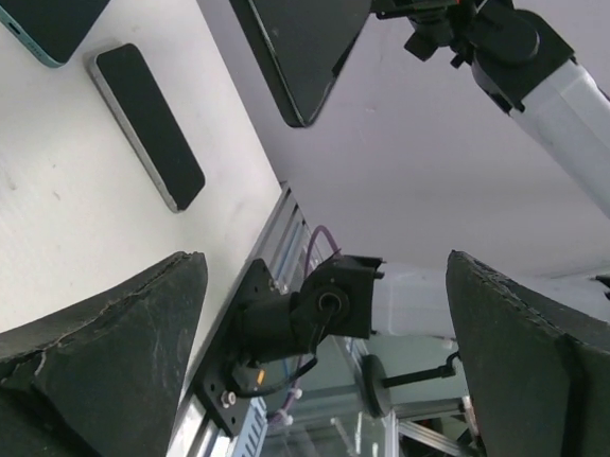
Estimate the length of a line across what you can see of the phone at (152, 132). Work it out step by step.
Actual size: about 14.5 cm
Edge pixels: (108, 50), (190, 204)
Apparent size = sqrt((190 - 108)^2 + (204 - 50)^2) = 174 px
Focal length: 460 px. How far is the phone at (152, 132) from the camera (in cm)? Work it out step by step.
Depth = focal length * actual size / apparent size = 460 * 14.5 / 174 = 38.3 cm
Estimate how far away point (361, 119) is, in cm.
67.8
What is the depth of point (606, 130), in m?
0.35
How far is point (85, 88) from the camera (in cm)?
34.7
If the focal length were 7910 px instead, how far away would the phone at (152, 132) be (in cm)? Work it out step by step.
Depth = focal length * actual size / apparent size = 7910 * 14.5 / 174 = 659.2 cm
